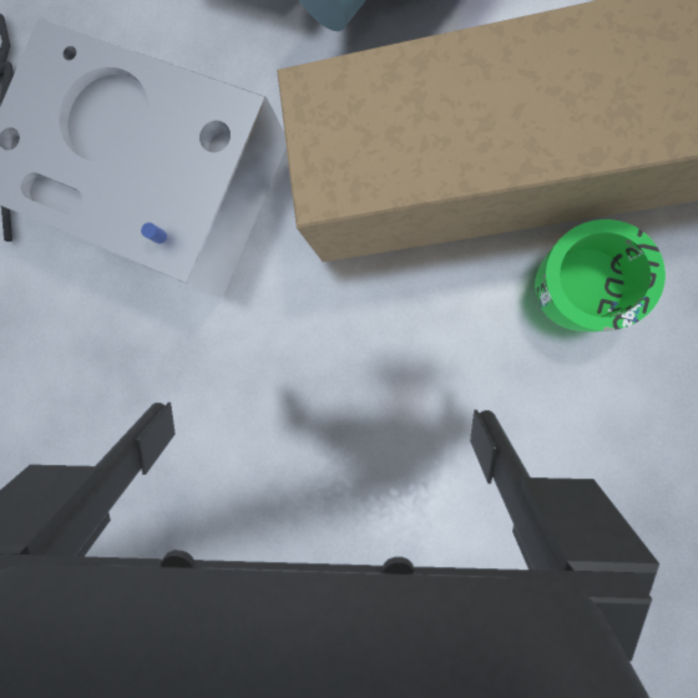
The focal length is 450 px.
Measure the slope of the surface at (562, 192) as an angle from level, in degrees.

about 90 deg

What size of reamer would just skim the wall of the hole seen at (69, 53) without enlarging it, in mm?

about 6 mm

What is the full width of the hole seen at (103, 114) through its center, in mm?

about 39 mm

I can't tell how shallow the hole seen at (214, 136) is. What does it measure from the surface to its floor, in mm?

about 8 mm

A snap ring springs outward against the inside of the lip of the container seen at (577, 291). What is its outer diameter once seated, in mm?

about 31 mm

